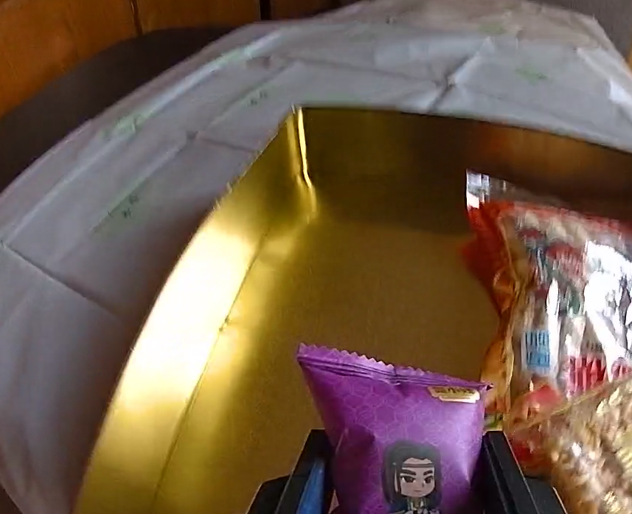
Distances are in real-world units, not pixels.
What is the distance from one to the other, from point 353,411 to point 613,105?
0.431 meters

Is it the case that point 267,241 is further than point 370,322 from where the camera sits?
Yes

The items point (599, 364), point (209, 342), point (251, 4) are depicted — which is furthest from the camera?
point (251, 4)

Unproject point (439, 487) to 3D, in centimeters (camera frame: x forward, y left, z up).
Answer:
(9.0, -2.7, -5.2)

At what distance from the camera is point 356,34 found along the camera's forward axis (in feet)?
1.644

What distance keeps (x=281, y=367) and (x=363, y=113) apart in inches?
6.12

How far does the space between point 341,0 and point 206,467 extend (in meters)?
1.445

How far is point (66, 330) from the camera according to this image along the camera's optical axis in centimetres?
23.6

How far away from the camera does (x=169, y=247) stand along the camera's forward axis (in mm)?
273

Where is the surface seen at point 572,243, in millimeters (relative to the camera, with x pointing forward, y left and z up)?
(204, -128, 10)

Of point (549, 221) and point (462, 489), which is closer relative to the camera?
point (462, 489)

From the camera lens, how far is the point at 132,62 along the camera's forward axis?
563mm

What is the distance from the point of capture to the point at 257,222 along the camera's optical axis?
0.822 ft

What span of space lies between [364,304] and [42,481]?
0.188 meters

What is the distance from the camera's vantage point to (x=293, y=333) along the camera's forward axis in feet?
0.698

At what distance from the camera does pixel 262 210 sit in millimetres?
253

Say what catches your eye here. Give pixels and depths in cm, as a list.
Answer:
- puffy purple snack pouch (401, 457): 9.4 cm
- gold tin (231, 280): 23.0 cm

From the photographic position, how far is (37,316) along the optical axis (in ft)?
0.807
